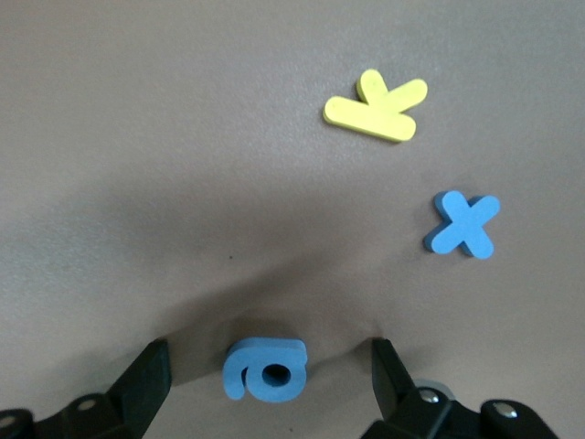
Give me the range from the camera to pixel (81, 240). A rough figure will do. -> 0.13 metres
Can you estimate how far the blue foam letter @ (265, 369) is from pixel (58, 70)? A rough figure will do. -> 0.14 metres
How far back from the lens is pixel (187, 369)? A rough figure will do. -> 0.14 metres
